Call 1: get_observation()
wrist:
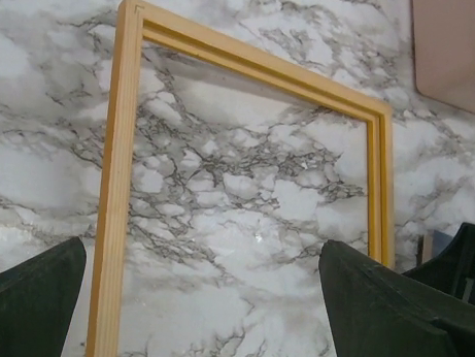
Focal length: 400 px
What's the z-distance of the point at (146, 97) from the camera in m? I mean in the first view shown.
0.370 metres
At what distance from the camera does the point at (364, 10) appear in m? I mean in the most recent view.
0.528 metres
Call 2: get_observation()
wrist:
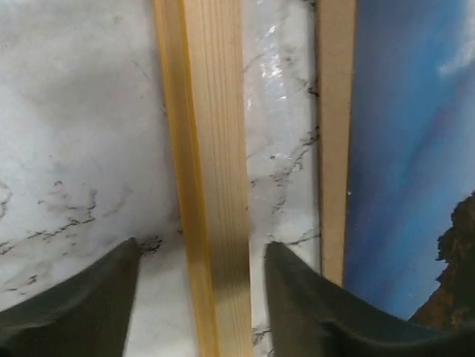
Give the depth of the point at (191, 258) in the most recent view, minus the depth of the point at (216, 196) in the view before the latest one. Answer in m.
-0.230 metres
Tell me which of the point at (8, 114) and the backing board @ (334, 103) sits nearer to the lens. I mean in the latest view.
The point at (8, 114)
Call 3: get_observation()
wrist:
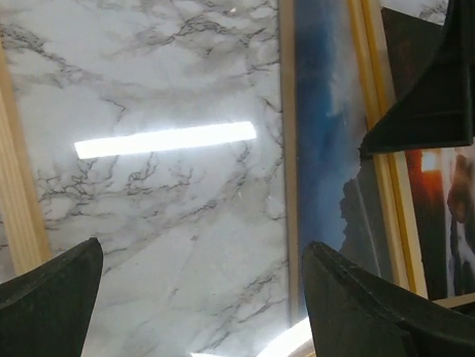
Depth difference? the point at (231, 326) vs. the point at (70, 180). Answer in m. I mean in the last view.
0.052 metres
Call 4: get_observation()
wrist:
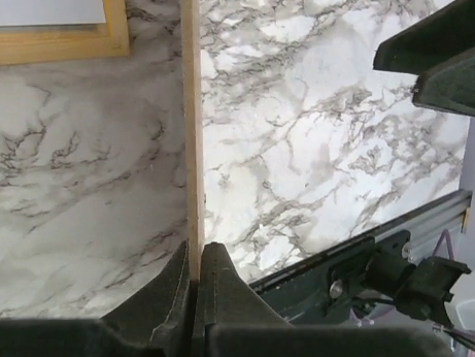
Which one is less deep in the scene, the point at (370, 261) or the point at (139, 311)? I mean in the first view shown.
The point at (370, 261)
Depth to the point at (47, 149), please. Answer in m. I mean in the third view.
0.250 metres
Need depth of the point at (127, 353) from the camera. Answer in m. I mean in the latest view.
0.040 metres
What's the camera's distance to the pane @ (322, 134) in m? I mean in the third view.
0.365 metres
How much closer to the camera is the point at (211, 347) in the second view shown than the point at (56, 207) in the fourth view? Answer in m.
0.159 metres
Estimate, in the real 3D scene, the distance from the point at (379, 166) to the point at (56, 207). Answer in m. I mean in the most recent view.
0.454 metres
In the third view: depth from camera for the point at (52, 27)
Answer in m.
0.257 metres
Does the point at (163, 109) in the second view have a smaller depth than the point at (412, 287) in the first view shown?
No
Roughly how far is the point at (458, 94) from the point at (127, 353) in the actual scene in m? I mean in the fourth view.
0.187 metres
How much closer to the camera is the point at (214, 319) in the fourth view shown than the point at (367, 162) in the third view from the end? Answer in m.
0.080 metres
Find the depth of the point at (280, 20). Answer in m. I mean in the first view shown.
0.460 metres
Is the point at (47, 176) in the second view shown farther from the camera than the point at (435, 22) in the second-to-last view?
No
